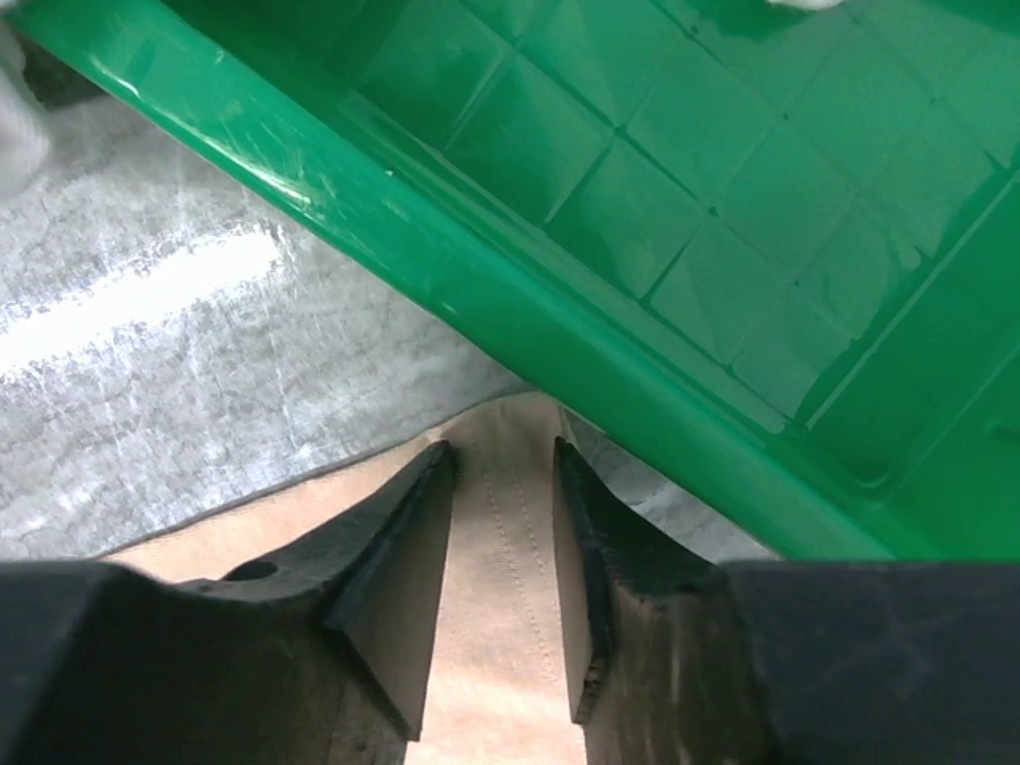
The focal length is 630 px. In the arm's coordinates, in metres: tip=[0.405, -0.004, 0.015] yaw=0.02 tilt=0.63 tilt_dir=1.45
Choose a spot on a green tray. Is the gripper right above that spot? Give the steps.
Green tray: pixel (724, 219)
Where the gripper would land: (499, 451)
Offset right in the picture ≈ 0.051 m
Offset up in the picture ≈ 0.054 m
Picture right, in the arm's axes = (cos(yaw), sin(yaw)) = (cos(0.02), sin(0.02)) = (1.000, 0.020)
Picture up, in the arm's axes = (-sin(yaw), cos(yaw)) = (-0.020, 1.000)
Move = offset right × picture right + offset up × picture up = 0.051 × (1.000, 0.020) + 0.054 × (-0.020, 1.000) = (0.050, 0.055) m
New position = tip + move = (0.405, -0.004) + (0.050, 0.055) = (0.455, 0.051) m
Distance to move = √(0.050² + 0.055²) = 0.074 m
Lined up (within 0.02 m)? 0.074 ≥ 0.02, so no
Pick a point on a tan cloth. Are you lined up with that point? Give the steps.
Tan cloth: pixel (498, 686)
Where the gripper would land: (499, 451)
Offset right in the picture ≈ -0.001 m
Offset up in the picture ≈ -0.070 m
Picture right, in the arm's axes = (cos(yaw), sin(yaw)) = (cos(0.02), sin(0.02)) = (1.000, 0.020)
Picture up, in the arm's axes = (-sin(yaw), cos(yaw)) = (-0.020, 1.000)
Move = offset right × picture right + offset up × picture up = -0.001 × (1.000, 0.020) + (-0.070) × (-0.020, 1.000) = (0.000, -0.070) m
New position = tip + move = (0.405, -0.004) + (0.000, -0.070) = (0.405, -0.074) m
Distance to move = √(0.000² + (-0.070)²) = 0.070 m
Lined up (within 0.02 m)? 0.070 ≥ 0.02, so no
